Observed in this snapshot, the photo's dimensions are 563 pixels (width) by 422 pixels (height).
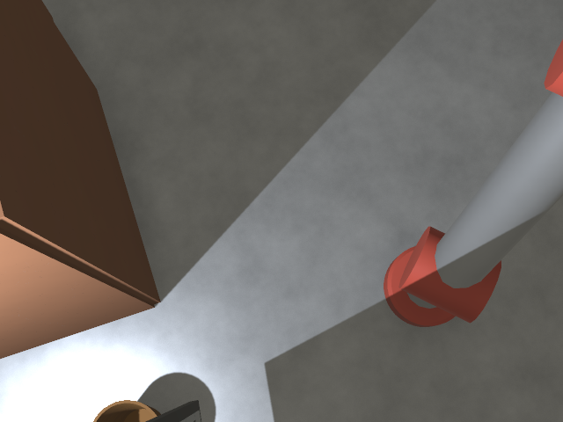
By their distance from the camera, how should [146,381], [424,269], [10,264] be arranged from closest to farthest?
[10,264], [424,269], [146,381]

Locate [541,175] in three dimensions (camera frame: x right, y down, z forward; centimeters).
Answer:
(18.9, -2.6, 51.3)

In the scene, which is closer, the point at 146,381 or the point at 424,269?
the point at 424,269

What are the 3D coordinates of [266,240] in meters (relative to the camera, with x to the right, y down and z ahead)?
(-0.018, 0.035, 0.841)

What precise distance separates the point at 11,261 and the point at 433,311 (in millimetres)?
505

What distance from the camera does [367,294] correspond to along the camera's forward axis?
2.719ft

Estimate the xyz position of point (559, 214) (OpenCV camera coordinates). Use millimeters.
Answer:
(335, 5, 852)

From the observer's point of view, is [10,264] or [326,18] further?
[326,18]

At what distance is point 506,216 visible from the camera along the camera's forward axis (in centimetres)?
56.3

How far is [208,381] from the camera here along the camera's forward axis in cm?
80.6

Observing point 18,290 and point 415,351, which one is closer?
point 18,290

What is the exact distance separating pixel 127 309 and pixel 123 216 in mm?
100

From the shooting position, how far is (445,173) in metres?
0.861

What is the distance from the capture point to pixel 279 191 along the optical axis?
2.801 feet

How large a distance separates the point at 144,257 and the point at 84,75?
0.719 ft

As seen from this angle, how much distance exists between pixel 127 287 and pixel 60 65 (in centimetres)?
21.6

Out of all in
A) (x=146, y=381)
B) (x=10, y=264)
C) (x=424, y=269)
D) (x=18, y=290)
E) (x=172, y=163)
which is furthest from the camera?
(x=172, y=163)

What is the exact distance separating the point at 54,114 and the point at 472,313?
1.374 feet

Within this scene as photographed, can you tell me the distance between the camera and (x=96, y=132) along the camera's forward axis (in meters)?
0.751

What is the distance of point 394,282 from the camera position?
797 millimetres

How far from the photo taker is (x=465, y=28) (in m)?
0.902

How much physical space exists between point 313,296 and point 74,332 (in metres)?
0.276

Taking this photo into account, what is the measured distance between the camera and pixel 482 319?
0.824 meters
